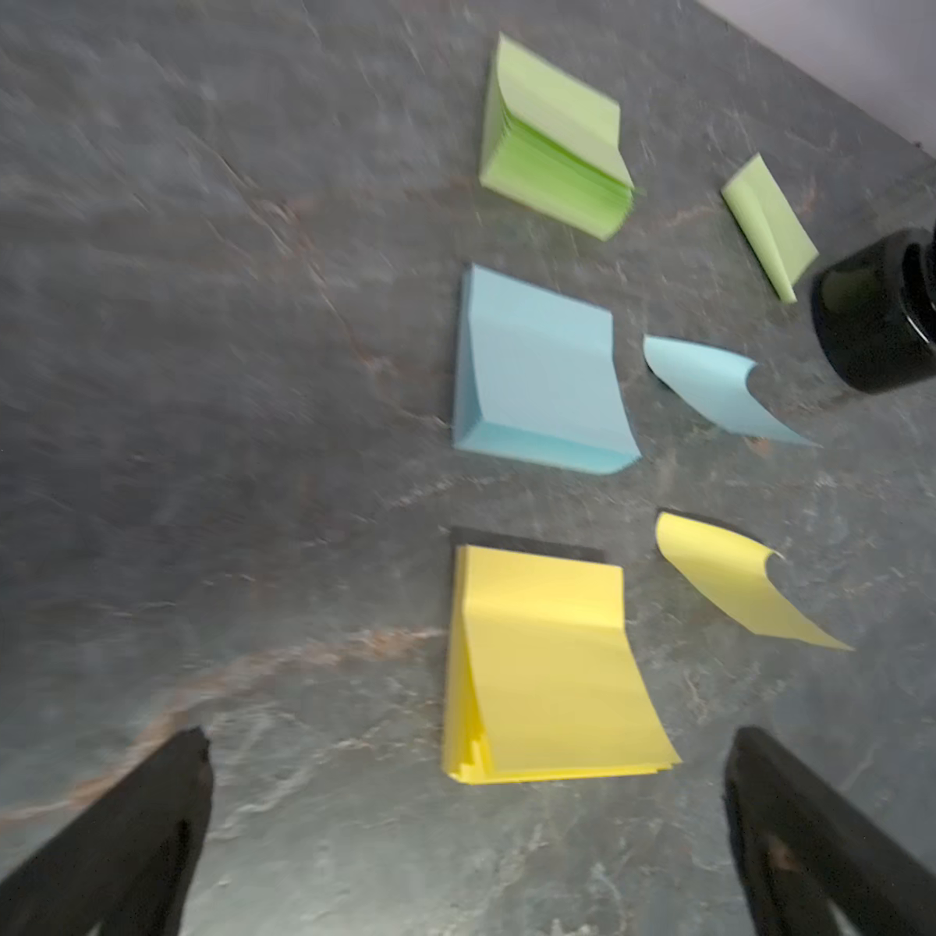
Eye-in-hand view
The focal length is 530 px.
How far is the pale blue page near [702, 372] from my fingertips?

roughly 25.4 centimetres

